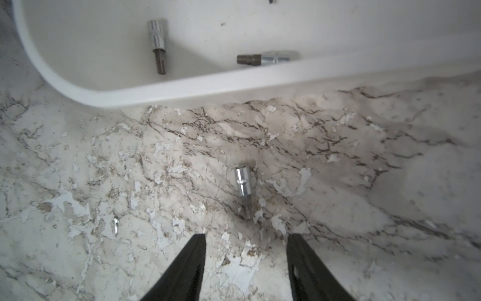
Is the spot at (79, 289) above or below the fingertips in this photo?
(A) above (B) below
(B) below
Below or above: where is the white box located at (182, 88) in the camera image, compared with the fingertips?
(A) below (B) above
(B) above
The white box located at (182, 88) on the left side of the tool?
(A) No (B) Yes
(B) Yes
